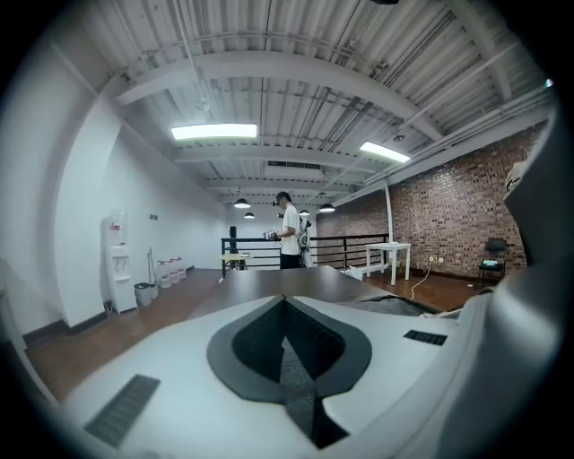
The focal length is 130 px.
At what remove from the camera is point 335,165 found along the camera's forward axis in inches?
128.30

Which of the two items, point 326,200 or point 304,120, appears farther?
point 326,200

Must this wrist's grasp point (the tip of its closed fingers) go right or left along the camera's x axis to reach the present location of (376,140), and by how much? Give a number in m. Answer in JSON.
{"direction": "right", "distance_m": 2.186}

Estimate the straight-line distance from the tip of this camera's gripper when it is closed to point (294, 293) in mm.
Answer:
622

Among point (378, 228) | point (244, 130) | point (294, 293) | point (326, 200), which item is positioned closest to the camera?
point (294, 293)

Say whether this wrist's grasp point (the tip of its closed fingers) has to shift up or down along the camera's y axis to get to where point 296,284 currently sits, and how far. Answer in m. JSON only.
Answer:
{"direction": "down", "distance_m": 0.308}

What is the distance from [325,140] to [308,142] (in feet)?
1.308

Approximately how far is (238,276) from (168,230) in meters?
2.893

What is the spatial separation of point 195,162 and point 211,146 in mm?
1041

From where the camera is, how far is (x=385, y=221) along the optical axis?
3806 mm

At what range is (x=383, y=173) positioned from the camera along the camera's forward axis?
132.55 inches

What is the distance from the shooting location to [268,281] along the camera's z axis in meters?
0.842

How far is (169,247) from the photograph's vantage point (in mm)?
2606

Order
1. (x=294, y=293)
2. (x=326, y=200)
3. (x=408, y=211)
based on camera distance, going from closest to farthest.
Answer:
1. (x=294, y=293)
2. (x=408, y=211)
3. (x=326, y=200)

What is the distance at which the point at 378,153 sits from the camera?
207.1 centimetres

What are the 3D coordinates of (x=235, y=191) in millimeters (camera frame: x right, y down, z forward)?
(-2081, -1474, 5578)

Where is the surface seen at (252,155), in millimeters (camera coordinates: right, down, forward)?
(-710, -1606, 2858)

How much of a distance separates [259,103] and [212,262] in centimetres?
540.5

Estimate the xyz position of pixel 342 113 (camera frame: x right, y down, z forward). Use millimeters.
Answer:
(1063, -2031, 1911)

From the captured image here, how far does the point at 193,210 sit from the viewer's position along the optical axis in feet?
12.166

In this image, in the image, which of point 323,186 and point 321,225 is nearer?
point 323,186

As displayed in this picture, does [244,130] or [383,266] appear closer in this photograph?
[244,130]

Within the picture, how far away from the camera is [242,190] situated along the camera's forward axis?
562.1 cm

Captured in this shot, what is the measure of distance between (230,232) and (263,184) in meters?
2.207

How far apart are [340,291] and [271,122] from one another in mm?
2863

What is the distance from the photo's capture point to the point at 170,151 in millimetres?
2328

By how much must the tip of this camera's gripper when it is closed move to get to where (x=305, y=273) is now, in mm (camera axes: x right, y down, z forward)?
(160, 320, 882)
